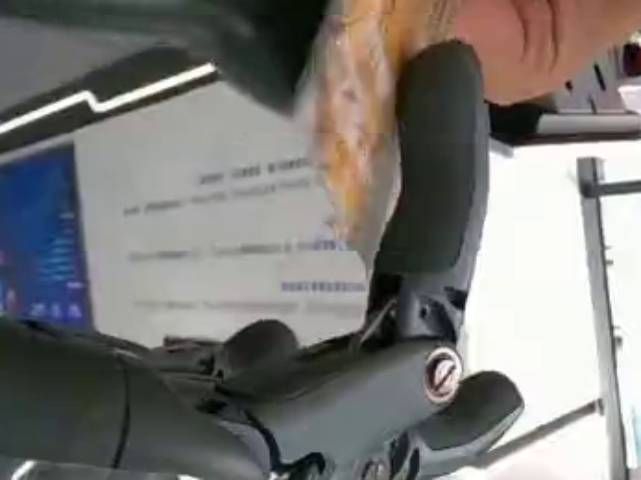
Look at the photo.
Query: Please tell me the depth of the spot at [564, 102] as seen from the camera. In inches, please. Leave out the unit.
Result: 47.5
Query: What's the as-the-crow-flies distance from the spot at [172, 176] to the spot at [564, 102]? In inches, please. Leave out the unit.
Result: 148.2
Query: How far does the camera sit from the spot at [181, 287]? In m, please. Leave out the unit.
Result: 4.786
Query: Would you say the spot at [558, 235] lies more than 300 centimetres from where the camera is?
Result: Yes.
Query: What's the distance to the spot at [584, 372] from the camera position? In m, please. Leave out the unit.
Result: 3.922
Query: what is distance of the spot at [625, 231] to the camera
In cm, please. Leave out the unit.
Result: 411.5
